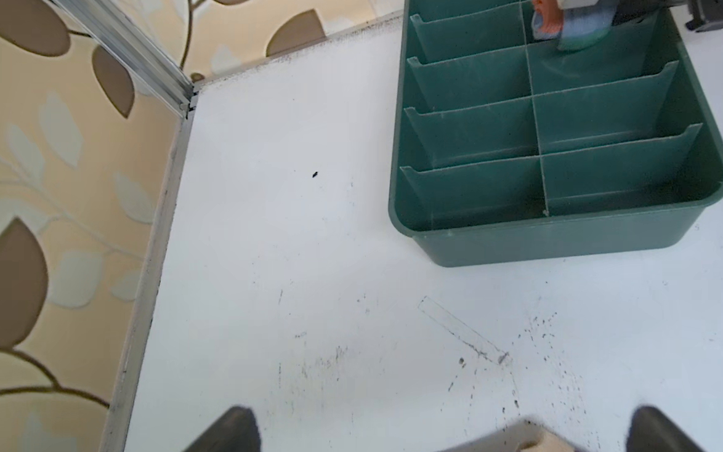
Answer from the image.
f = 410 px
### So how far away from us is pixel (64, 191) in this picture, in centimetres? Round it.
Roughly 51 cm.

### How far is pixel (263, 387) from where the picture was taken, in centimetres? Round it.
Roughly 39 cm.

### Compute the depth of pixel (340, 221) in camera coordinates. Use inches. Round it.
Roughly 17 in.

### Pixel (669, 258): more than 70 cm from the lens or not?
No.

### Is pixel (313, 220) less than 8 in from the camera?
No.

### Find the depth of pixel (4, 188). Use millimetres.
Roughly 461 mm.

